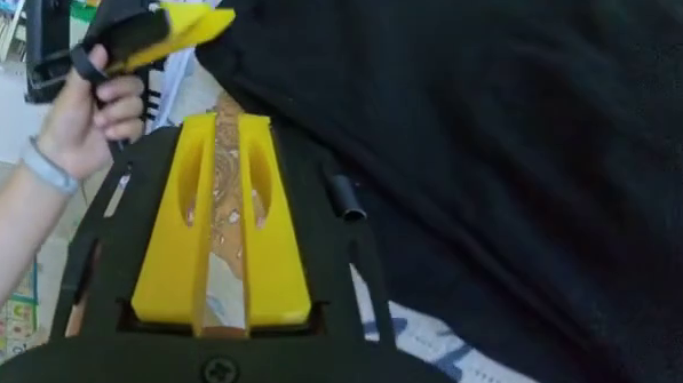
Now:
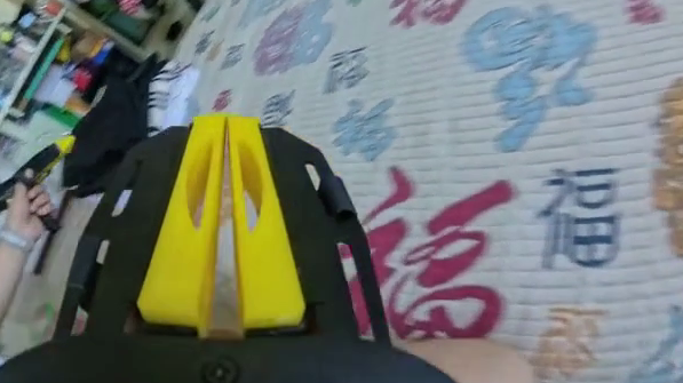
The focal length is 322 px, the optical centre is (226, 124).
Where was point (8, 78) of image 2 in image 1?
out of view
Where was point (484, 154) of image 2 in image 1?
out of view
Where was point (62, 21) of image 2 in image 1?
out of view
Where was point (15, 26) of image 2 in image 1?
out of view
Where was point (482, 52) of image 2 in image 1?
out of view
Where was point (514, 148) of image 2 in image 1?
out of view
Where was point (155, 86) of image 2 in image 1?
out of view
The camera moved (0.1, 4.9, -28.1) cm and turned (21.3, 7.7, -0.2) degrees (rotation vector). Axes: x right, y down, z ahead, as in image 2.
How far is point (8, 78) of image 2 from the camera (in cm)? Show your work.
In image 1: out of view, so can't triangulate
Estimated depth: about 209.5 cm
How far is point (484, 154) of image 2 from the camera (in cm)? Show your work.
In image 1: out of view, so can't triangulate
Estimated depth: about 24.7 cm
